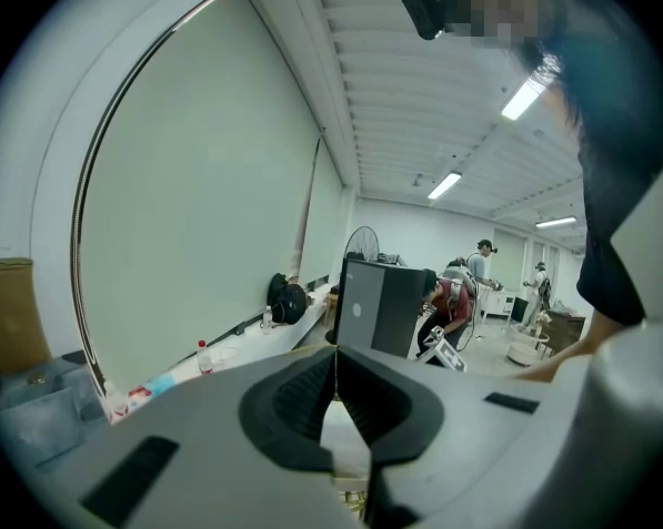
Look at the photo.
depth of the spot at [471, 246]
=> Approximately 11.6 ft.
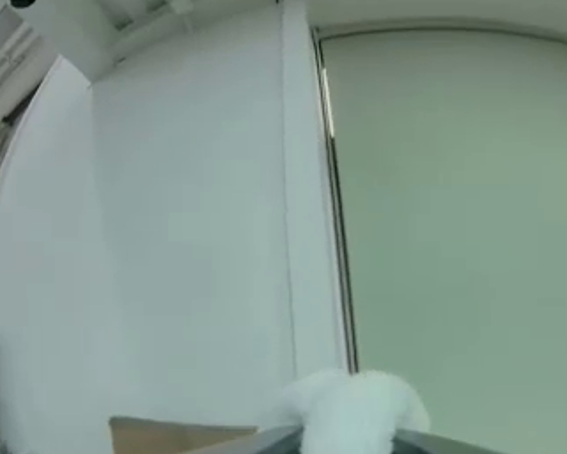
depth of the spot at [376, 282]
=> Approximately 2.3 ft.
